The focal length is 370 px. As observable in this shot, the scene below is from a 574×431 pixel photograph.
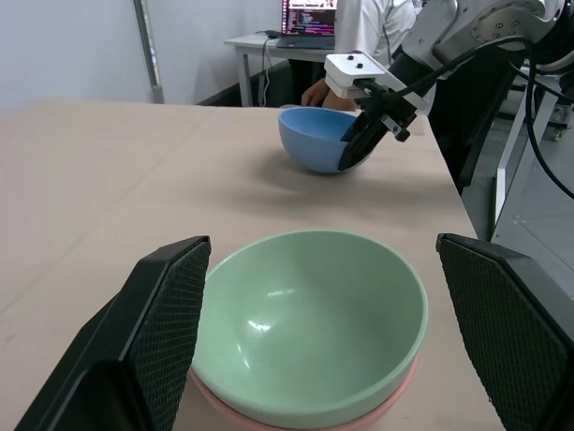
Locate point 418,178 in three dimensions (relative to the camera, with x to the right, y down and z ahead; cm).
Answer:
(16.8, -4.7, 47.1)

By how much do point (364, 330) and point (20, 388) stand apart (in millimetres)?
231

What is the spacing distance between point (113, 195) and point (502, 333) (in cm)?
45.9

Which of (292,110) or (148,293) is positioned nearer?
(148,293)

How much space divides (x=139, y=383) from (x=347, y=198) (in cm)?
38.6

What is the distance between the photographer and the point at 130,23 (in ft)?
3.451

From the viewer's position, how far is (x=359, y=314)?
0.258 metres

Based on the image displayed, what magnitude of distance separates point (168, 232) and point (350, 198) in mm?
206

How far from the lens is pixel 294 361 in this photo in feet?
0.800

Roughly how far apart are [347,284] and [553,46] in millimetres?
295

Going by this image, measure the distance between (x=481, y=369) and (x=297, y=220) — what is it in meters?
0.318

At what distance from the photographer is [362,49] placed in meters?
1.049

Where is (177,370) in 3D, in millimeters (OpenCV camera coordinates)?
(-23, 32, 76)

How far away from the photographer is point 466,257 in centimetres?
8.7

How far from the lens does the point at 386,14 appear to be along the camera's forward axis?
1.060 meters

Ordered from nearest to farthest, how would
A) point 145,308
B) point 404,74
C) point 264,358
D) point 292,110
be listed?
point 145,308
point 264,358
point 404,74
point 292,110

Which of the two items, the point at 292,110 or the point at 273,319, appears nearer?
the point at 273,319

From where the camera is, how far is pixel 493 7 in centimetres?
31.0

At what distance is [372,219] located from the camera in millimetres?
392

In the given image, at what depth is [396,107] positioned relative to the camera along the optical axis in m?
0.373

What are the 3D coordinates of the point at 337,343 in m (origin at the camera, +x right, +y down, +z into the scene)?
(0.034, 0.087, 0.251)

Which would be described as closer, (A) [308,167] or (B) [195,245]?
(B) [195,245]

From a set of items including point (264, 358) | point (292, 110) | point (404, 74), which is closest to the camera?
point (264, 358)
